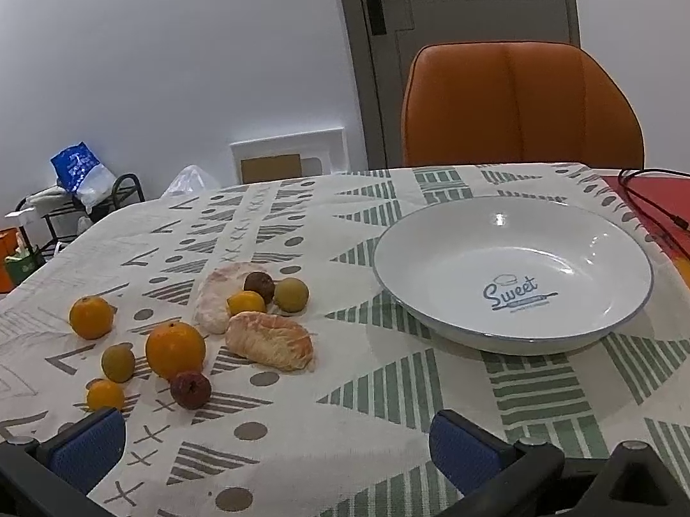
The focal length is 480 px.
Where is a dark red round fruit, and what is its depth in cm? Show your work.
Location: (191, 390)
Opposite edges: (170, 390), (211, 390)
Size in pixels = 211 − 170 = 41 px
Physical size ≈ 2.6 cm
Distance from the camera = focal length × physical size ÷ size in pixels = 480 × 2.6 ÷ 41 = 30.4 cm
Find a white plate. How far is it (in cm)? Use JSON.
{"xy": [510, 275], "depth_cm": 34.0}
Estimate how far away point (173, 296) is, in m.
0.421
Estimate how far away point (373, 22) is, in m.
1.513
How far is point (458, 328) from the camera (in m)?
0.250
